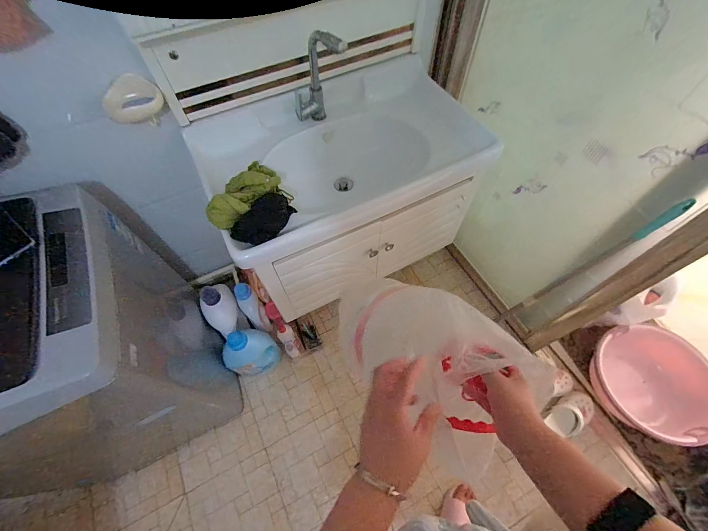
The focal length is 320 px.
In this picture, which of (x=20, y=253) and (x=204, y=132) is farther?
(x=204, y=132)

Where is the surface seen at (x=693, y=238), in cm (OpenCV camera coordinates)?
(73.7, -5.9, 69.2)

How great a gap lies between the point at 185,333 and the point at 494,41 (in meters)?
1.369

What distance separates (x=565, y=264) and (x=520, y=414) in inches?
32.86

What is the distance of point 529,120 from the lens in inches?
36.78

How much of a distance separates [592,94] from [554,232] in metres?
0.400

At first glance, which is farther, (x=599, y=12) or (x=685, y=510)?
(x=685, y=510)

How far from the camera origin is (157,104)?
2.574 ft

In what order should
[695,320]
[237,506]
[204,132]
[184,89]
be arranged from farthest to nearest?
[695,320] → [237,506] → [204,132] → [184,89]

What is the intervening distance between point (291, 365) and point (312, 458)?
1.133 feet

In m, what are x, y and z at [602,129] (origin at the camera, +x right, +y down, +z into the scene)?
(0.597, -0.326, 0.766)

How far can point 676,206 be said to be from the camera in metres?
0.692

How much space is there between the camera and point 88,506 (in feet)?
3.530

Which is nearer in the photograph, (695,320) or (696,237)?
(696,237)

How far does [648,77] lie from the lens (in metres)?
0.647

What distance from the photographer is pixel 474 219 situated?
51.02 inches

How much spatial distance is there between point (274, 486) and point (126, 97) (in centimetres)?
125.7

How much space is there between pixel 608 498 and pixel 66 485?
152.0 cm

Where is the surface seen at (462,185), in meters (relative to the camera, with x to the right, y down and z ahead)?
(0.347, -0.256, 1.021)

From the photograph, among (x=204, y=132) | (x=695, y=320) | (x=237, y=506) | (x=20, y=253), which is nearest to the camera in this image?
(x=20, y=253)

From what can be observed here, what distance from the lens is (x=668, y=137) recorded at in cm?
65.2

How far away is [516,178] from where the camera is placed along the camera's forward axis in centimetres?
104.3

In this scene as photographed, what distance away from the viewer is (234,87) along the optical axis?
0.897 metres
